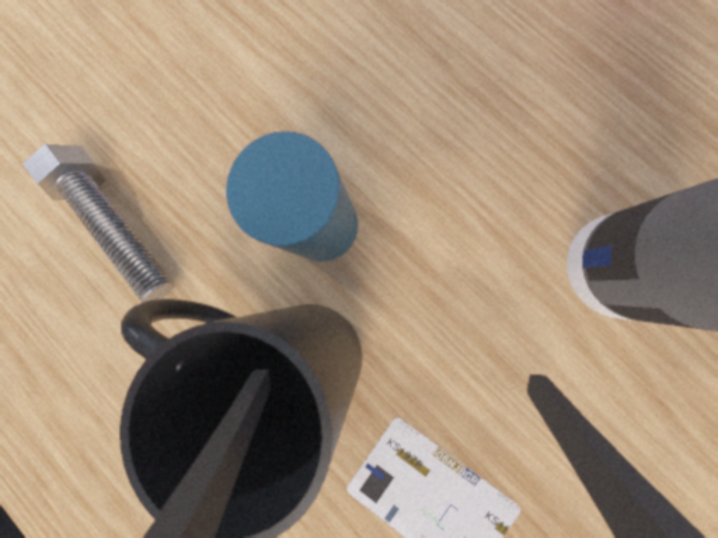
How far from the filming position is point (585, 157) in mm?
193

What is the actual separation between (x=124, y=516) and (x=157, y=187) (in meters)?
0.213

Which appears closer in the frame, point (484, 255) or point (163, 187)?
point (484, 255)

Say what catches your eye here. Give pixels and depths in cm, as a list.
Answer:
- bolt (97,215): 19.3 cm
- cylinder (292,196): 12.6 cm
- card (428,489): 18.9 cm
- mug (209,384): 14.3 cm

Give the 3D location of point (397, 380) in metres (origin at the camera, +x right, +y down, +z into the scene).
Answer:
(0.023, 0.067, 0.195)

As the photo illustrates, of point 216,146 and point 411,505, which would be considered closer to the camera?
point 411,505

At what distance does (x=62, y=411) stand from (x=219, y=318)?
5.65 inches

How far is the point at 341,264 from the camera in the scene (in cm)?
20.2

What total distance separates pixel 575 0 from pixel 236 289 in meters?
0.276

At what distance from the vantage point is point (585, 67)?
196 mm

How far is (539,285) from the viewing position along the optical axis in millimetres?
191

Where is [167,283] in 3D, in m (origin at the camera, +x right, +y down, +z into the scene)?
(-0.114, 0.009, 0.194)

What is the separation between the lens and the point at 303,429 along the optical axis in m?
0.166

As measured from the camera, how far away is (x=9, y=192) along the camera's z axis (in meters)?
0.227

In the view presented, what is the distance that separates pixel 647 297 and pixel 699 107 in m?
0.140

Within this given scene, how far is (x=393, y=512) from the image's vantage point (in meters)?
0.190

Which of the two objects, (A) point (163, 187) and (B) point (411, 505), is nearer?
(B) point (411, 505)

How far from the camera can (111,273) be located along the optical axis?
21.6 centimetres
